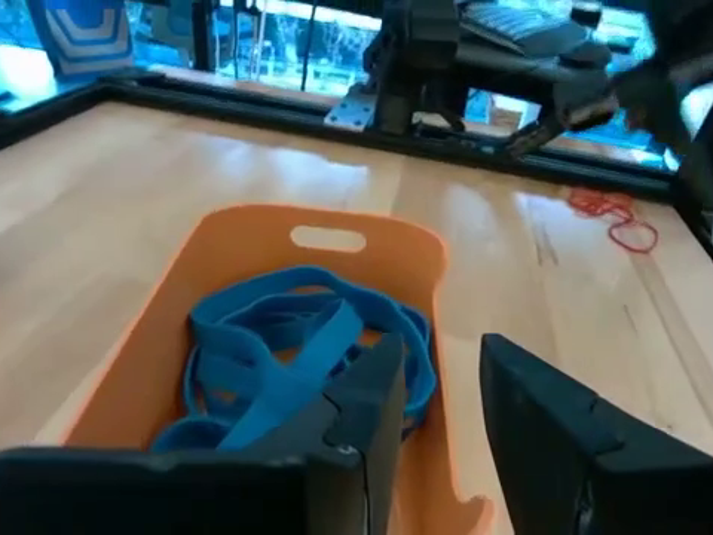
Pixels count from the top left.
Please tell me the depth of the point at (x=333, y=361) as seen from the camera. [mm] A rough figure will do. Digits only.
221
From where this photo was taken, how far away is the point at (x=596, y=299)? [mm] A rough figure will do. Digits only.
385
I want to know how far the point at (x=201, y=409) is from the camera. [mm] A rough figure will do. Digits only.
236
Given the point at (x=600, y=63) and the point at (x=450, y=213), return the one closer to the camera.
point at (x=450, y=213)
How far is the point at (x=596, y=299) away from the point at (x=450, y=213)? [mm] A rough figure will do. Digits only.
160
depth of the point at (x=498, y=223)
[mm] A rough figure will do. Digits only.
469
